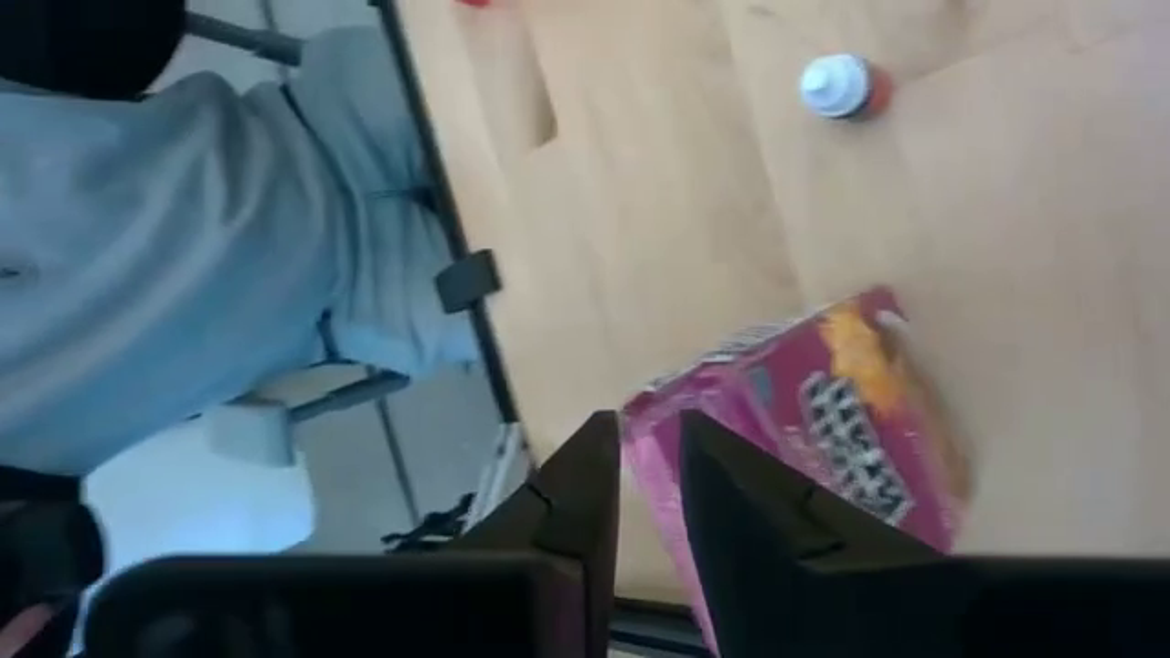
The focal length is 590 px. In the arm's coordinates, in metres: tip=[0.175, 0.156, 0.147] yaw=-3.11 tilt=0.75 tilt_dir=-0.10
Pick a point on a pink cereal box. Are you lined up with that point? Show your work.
Pink cereal box: at (841, 439)
Going straight down, the gripper lands at: (760, 372)
Offset right in the image ≈ 0.014 m
Offset up in the image ≈ -0.019 m
Image right, in the arm's axes = (cos(yaw), sin(yaw)) = (cos(-3.11), sin(-3.11)) = (-1.000, -0.032)
Image up, in the arm's axes = (-sin(yaw), cos(yaw)) = (0.032, -1.000)
Move = offset right × image right + offset up × image up = 0.014 × (-1.000, -0.032) + (-0.019) × (0.032, -1.000) = (-0.015, 0.019) m
Target = tip + move = (0.175, 0.156) + (-0.015, 0.019) = (0.160, 0.175) m
Length of the move = √((-0.015)² + 0.019²) = 0.024 m
Lined up (within 0.02 m)? 0.024 ≥ 0.02, so no
